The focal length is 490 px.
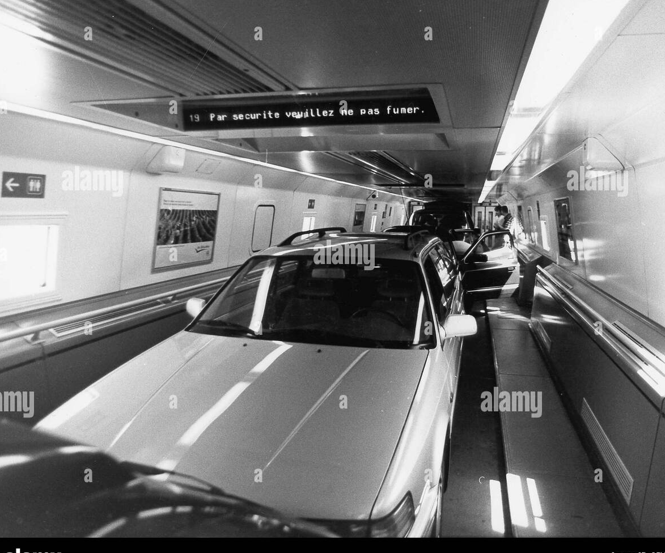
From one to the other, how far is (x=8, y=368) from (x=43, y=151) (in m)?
1.71

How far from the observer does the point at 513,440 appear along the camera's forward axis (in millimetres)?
4396

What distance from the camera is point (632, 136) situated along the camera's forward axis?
383 cm

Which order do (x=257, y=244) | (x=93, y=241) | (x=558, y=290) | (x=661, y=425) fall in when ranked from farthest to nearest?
(x=257, y=244) > (x=558, y=290) > (x=93, y=241) > (x=661, y=425)

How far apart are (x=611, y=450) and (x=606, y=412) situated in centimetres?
33

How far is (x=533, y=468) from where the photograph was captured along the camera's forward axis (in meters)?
3.89

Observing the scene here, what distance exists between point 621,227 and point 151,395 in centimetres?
453

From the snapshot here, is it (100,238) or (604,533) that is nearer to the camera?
(604,533)

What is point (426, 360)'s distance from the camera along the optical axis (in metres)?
3.01

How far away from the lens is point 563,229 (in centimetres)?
855

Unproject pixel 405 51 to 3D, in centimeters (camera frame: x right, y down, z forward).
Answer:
(38, -116, 253)

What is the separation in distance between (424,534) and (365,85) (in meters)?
2.59

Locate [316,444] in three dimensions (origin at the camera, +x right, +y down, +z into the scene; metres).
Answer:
(-0.07, 0.78, 2.27)

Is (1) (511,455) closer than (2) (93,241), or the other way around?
(1) (511,455)

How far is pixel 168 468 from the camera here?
85.2 inches

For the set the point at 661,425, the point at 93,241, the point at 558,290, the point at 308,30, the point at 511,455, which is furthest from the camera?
the point at 558,290

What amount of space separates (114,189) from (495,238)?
22.1ft

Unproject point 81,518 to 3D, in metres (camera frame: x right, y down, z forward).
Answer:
(-1.04, 1.01, 2.05)

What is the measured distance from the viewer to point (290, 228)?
9556mm

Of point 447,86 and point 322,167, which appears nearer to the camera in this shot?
point 447,86

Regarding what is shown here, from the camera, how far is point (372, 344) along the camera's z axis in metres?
3.22

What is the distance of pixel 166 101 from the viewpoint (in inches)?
143

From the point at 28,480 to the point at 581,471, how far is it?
12.5ft
